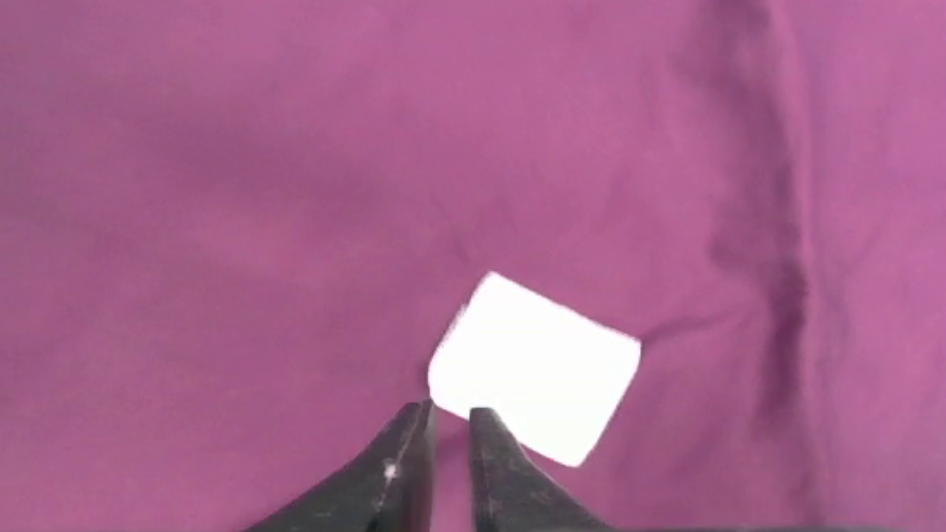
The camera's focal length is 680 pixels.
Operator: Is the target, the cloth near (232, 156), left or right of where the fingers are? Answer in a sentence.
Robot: Aligning the TCP with the cloth near (232, 156) requires a shift to the left.
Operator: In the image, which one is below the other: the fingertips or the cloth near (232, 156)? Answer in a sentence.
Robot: The fingertips appear below the cloth near (232, 156) in the image.
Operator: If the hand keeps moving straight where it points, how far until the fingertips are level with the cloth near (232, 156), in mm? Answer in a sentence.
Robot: Along the tool axis, the cloth near (232, 156) sits beyond the tool tip by 90 mm.
